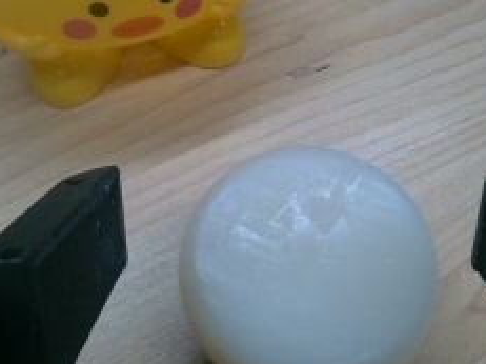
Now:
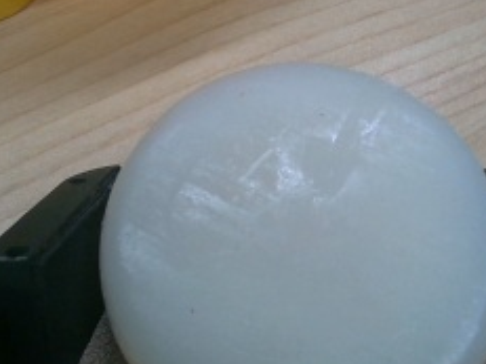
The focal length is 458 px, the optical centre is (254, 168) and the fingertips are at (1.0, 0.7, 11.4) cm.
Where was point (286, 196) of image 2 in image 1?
[299, 233]
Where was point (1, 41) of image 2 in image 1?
[80, 120]
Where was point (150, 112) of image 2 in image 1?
[193, 175]
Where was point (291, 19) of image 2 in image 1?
[295, 105]
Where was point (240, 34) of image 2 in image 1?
[258, 116]
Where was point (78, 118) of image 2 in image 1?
[140, 179]
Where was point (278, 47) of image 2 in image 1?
[286, 126]
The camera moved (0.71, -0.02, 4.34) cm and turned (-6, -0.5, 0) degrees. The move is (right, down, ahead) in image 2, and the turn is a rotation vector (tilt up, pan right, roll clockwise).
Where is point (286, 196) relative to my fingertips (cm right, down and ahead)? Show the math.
Same point in image 1: (299, 233)
Lens distortion: small
Without the rotation = (299, 233) rotated by (6, 0.5, 0) degrees = (303, 185)
Shift in x = 303 − 286 = 17 px
Pixels from centre = 303 − 254 = 49 px
Depth = (focal length × move right − pixels from centre × move ahead) / shift = (458 × 0.71 − 49 × 4.34) / 17 = (325.18 − 212.66) / 17 = 112.52 / 17 = 6.6 cm
Right of the camera = (x − centre x) × depth / focal length = (286 − 254) × 6.6 / 458 = 0.5 cm
Down from the camera = (y − centre y) × depth / focal length = (196 − 168) × 6.6 / 458 = 0.4 cm
Offset = (right, down, depth) − fingertips = (0.5, 0.4, 6.6) − (1.0, 0.7, 11.4) = (-0.5, -0.3, -4.8) cm
Between the fingers? maybe
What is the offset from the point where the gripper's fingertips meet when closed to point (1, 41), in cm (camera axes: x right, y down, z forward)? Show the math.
Same point in image 1: (80, 120)
Lens distortion: small
Without the rotation = (80, 120) rotated by (6, 0.5, 0) degrees = (82, 71)
Shift in x = 82 − 1 = 81 px
Pixels from centre = 82 − 254 = -172 px
Depth = (focal length × move right − pixels from centre × move ahead) / shift = (458 × 0.71 − (-172) × 4.34) / 81 = (325.18 − (-746.48)) / 81 = 1071.66 / 81 = 13.2 cm
Right of the camera = (x − centre x) × depth / focal length = (1 − 254) × 13.2 / 458 = -7.3 cm
Down from the camera = (y − centre y) × depth / focal length = (41 − 168) × 13.2 / 458 = -3.7 cm
Offset = (right, down, depth) − fingertips = (-7.3, -3.7, 13.2) − (1.0, 0.7, 11.4) = (-8.3, -4.4, 1.8) cm
Between the fingers? no
